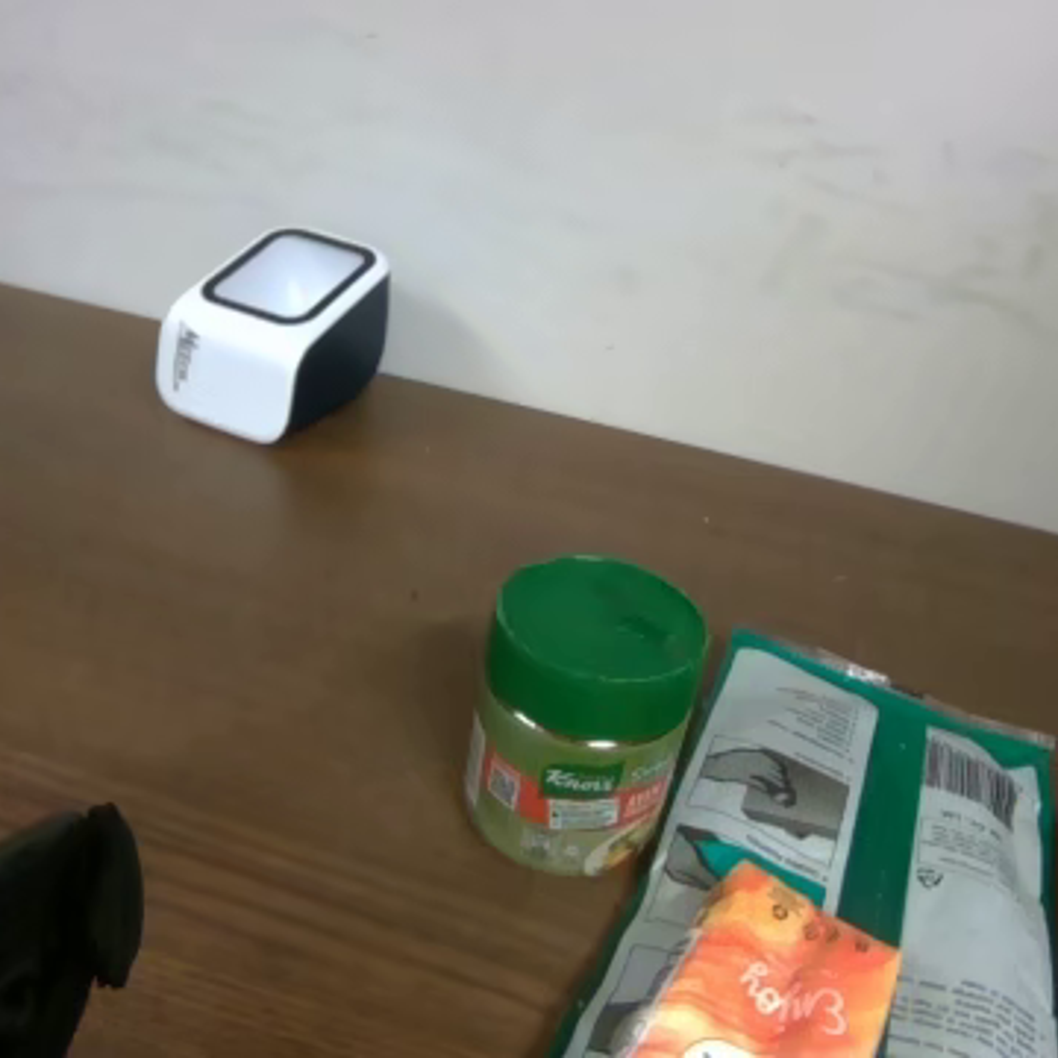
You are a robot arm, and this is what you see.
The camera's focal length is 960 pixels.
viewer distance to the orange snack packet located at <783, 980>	24 centimeters
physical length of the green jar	10 centimeters
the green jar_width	6 centimeters
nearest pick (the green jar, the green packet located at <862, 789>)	the green jar
